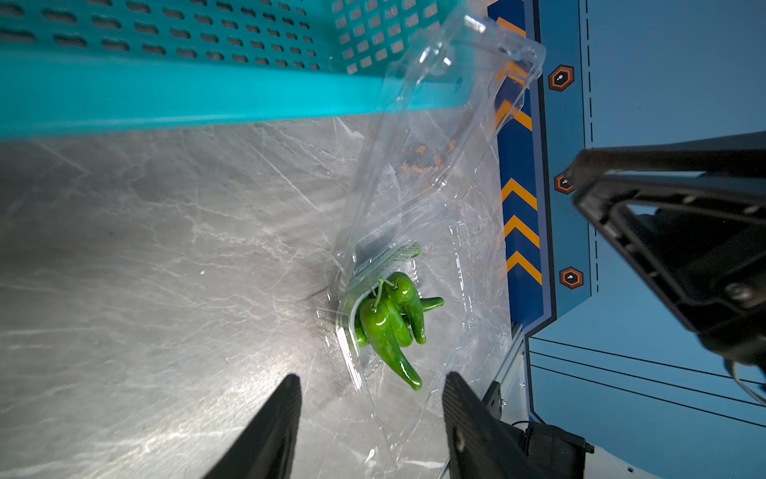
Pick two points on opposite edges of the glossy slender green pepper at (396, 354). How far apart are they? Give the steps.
Physical span: about 9.1 cm
Endpoints: (370, 298), (413, 389)
Apparent span = sqrt((413 - 370)^2 + (389 - 298)^2) = 101 px
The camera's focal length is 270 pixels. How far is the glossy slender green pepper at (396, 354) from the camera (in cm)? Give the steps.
Depth = focal length * physical span / apparent span = 270 * 9.1 / 101 = 24.3 cm
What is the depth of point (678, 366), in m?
0.508
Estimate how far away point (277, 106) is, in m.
0.078
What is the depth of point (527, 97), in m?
0.583
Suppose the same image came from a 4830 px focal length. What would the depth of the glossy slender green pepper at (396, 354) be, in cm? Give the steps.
Depth = focal length * physical span / apparent span = 4830 * 9.1 / 101 = 435.2 cm
